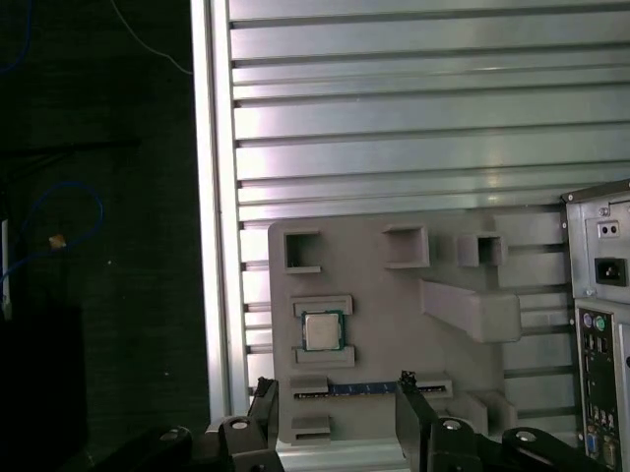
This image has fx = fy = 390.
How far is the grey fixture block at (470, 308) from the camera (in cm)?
25.1
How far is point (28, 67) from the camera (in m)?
1.228
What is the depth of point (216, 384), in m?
0.371
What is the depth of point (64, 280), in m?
1.205
